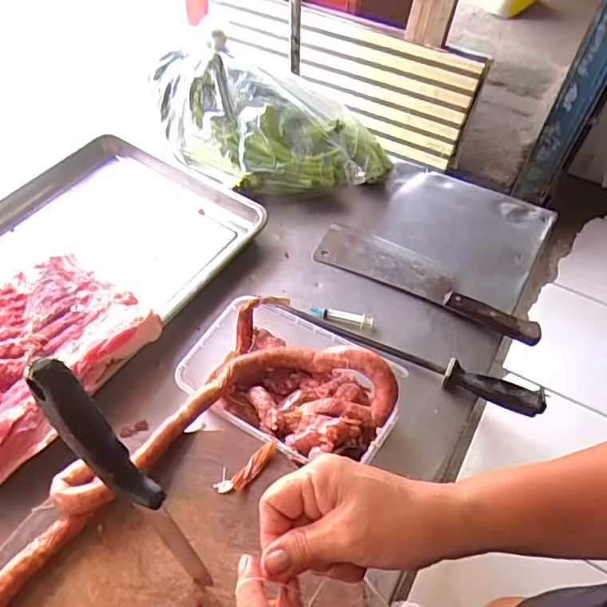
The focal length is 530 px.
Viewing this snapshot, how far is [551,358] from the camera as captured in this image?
1.492 metres

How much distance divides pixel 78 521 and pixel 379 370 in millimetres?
360

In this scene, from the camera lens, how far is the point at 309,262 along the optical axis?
86.2cm

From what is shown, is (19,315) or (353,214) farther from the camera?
(353,214)

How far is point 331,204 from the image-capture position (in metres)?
0.925

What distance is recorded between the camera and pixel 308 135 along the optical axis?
905 millimetres

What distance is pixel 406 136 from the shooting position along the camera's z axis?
58.03 inches

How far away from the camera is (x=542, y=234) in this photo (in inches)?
36.38

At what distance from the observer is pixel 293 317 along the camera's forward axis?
719mm

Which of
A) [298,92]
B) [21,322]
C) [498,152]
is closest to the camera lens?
[21,322]

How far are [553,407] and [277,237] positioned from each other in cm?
96.1

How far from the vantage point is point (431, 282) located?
32.38 inches

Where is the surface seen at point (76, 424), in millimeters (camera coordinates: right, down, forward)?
(-133, 71, 311)

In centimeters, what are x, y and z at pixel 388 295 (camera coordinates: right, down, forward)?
(13.0, -1.3, 81.7)

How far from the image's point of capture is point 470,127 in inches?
79.13

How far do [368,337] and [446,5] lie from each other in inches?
33.60

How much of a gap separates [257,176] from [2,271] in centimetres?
52.2

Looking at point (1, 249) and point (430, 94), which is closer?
point (1, 249)

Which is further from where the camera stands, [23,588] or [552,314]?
[552,314]

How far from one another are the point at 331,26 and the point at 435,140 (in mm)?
406

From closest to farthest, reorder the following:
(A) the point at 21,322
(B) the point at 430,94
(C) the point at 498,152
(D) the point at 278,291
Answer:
(A) the point at 21,322 → (D) the point at 278,291 → (B) the point at 430,94 → (C) the point at 498,152

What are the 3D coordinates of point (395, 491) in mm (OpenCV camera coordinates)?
(54, 111, 314)

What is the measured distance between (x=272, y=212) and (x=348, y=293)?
20.0cm
